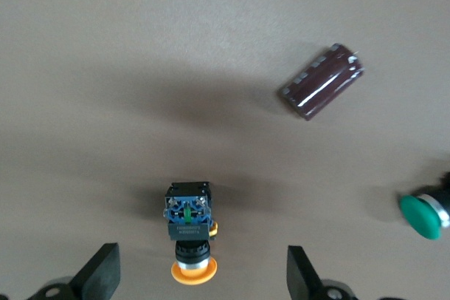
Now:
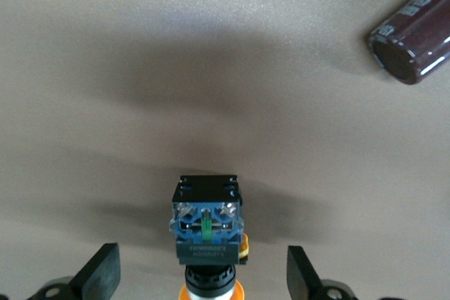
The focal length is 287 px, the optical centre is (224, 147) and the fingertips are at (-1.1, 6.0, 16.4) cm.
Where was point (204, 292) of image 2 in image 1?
[187, 259]
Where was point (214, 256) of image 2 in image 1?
[192, 233]
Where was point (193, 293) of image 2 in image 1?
[180, 261]
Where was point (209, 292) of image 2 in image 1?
[190, 259]
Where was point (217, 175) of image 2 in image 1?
[195, 181]
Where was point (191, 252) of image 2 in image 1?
[178, 231]
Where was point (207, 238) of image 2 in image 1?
[188, 221]
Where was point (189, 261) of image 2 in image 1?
[177, 237]
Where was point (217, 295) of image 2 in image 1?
[197, 262]
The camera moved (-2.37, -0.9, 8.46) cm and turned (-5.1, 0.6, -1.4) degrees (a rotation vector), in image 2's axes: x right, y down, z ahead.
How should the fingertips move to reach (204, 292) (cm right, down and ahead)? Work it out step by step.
Same point in image 1: (187, 259)
Lens distortion: small
With the camera's turn undone = (187, 259) rotated by (5.1, -0.6, 1.4) degrees = (183, 230)
Shift in y = 230 - 292 = -62 px
Pixels from centre = 230 - 147 = 83 px
Depth = (focal length * move down - pixels from centre * move ahead) / shift = (287 * (-0.9) - 83 * 8.46) / (-62) = (-258.3 - 702.18) / (-62) = -960.48 / (-62) = 15.5 cm
Right of the camera = (x - centre x) * depth / focal length = (204 - 224) * 15.5 / 287 = -1.1 cm
Down from the camera = (y - centre y) * depth / focal length = (292 - 147) * 15.5 / 287 = 7.8 cm
From the fingertips = (right, down, depth) - fingertips = (-1.1, 7.8, 15.5) - (-1.1, 6.0, 16.4) = (0.0, 1.8, -0.9) cm
If I closed now, would that point be between the fingertips? no
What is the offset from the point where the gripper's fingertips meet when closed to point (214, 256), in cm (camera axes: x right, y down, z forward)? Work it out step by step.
Same point in image 1: (192, 233)
Lens distortion: small
With the camera's turn undone = (192, 233) rotated by (5.1, -0.6, 1.4) degrees = (188, 205)
Shift in y = 205 - 256 = -51 px
Pixels from centre = 205 - 147 = 58 px
Depth = (focal length * move down - pixels from centre * move ahead) / shift = (287 * (-0.9) - 58 * 8.46) / (-51) = (-258.3 - 490.68) / (-51) = -748.98 / (-51) = 14.7 cm
Right of the camera = (x - centre x) * depth / focal length = (214 - 224) * 14.7 / 287 = -0.5 cm
Down from the camera = (y - centre y) * depth / focal length = (256 - 147) * 14.7 / 287 = 5.6 cm
From the fingertips = (right, down, depth) - fingertips = (-0.5, 5.6, 14.7) - (-1.1, 6.0, 16.4) = (0.6, -0.4, -1.7) cm
If I closed now, would that point be between the fingertips? yes
